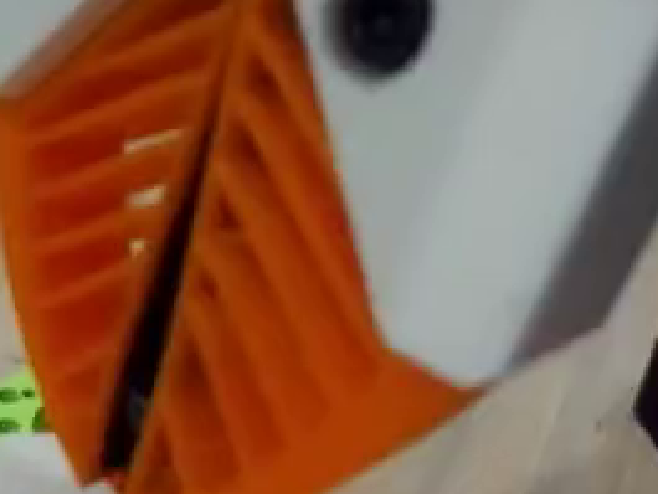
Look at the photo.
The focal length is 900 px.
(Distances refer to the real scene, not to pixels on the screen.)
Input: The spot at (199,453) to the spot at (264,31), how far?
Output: Roughly 6.0 cm in a straight line.
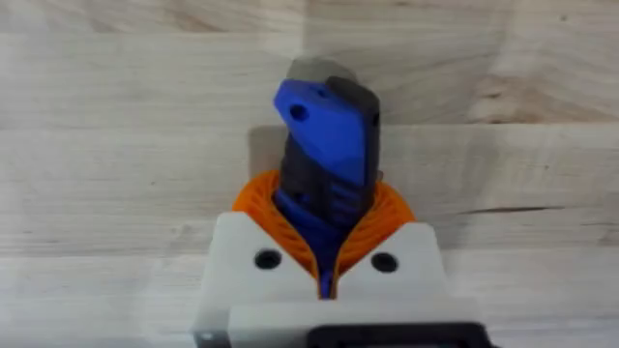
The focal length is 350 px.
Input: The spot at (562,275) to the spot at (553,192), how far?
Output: Roughly 8.5 cm in a straight line.
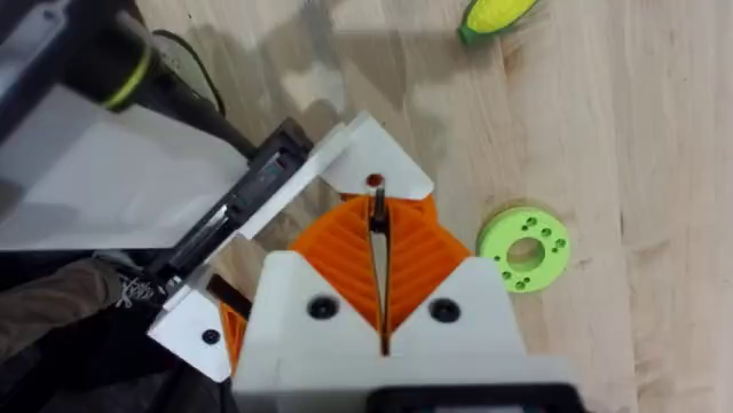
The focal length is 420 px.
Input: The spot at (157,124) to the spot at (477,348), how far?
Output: Roughly 12.9 cm in a straight line.
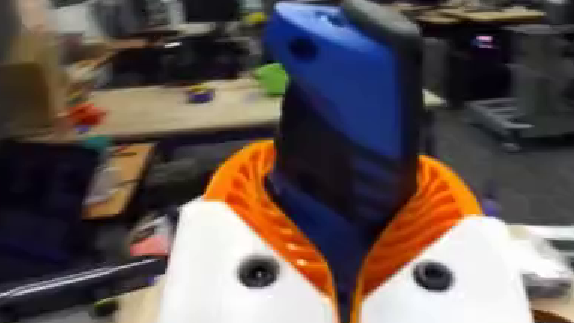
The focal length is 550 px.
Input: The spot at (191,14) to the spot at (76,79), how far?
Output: Roughly 199.7 cm in a straight line.
